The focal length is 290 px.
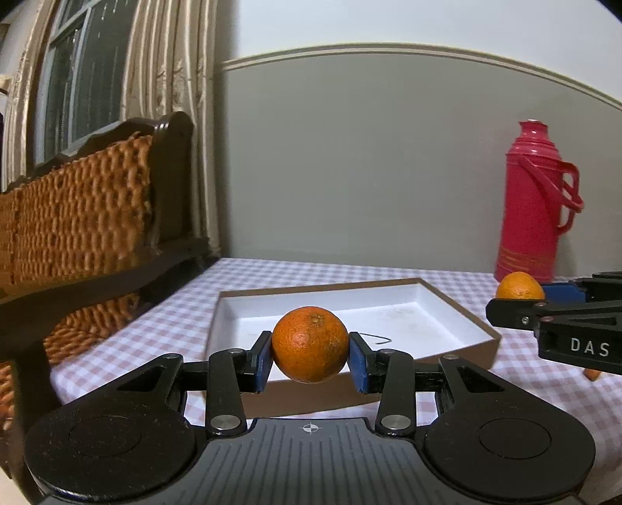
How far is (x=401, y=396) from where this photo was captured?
72 mm

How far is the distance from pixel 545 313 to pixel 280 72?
76.1 centimetres

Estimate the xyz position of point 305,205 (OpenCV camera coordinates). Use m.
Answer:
(-0.013, -0.157, 0.715)

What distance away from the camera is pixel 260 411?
0.241 m

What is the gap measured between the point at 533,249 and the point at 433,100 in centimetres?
40.7

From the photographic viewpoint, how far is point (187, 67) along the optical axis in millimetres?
595

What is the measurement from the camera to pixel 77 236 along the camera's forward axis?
2.099 ft

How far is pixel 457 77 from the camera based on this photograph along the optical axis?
1.729 feet

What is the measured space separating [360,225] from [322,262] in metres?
0.137

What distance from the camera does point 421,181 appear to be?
63.1 centimetres

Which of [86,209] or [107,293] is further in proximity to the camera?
[86,209]

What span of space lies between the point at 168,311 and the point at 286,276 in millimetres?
260

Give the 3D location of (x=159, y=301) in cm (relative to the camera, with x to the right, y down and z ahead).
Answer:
(-33.6, 7.3, 58.4)

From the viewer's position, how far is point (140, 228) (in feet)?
1.915

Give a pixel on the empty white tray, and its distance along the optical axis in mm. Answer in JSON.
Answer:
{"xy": [455, 310], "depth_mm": 374}

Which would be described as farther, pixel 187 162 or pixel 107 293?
pixel 187 162

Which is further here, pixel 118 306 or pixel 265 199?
pixel 265 199

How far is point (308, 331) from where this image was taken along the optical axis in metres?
0.130
